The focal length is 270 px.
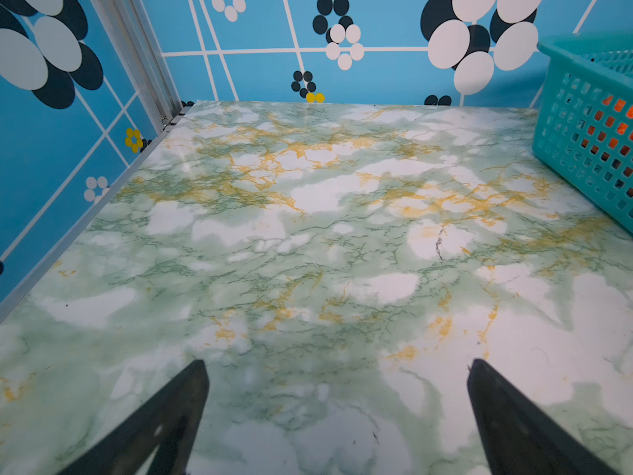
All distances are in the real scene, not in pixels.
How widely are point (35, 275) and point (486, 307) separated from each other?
0.404 meters

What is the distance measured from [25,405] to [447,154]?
0.403 m

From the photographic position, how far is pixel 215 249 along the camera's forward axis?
23.9 centimetres

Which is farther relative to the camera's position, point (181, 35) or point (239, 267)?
point (181, 35)

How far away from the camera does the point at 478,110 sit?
375 mm

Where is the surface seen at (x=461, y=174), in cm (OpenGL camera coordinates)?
(16.2, 6.6, -28.4)

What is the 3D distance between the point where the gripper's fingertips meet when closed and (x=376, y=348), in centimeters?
9.2

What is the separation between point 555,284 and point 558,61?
0.632 feet

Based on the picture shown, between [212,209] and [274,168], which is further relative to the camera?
[274,168]

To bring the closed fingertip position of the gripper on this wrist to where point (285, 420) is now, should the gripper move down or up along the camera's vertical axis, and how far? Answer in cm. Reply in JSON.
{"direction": "down", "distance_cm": 5.3}

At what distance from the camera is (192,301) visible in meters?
0.210

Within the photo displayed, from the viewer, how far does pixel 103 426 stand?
0.543ft

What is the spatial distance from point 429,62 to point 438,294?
33.5cm

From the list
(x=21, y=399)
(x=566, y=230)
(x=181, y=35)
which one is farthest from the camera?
(x=181, y=35)

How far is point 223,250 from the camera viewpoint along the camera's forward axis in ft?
0.780

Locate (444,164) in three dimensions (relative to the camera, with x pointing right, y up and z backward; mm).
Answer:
(149, 79, -296)

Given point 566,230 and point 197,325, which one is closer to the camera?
point 197,325

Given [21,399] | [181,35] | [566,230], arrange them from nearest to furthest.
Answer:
1. [21,399]
2. [566,230]
3. [181,35]

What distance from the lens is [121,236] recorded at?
0.254 m

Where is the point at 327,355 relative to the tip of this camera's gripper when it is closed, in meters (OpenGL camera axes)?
(0.002, -0.027, -0.081)

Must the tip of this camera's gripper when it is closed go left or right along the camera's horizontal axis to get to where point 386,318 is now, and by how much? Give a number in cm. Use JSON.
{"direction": "right", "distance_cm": 4.5}

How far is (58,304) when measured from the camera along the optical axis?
216mm

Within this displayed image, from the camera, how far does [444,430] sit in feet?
0.493

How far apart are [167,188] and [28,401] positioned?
18.3cm

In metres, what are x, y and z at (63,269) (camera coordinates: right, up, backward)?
(-0.208, -0.024, -0.236)

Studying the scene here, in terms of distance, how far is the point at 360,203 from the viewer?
26.4 cm
